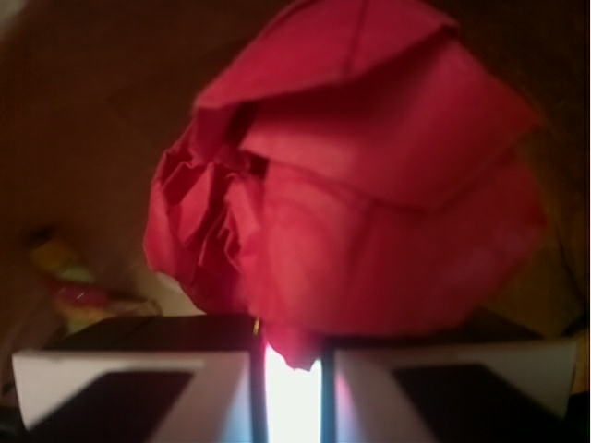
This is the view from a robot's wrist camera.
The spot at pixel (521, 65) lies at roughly thirteen centimetres from the camera.
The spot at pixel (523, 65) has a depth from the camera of thirteen centimetres.
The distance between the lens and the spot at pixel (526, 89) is thirteen centimetres.
